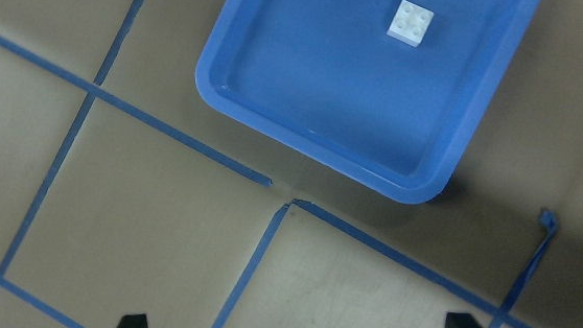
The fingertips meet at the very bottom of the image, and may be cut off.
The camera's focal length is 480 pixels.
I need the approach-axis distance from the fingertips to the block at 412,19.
Around 32.6 cm forward.
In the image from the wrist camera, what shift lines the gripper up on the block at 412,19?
13.1 cm right and 14.4 cm up, roughly.
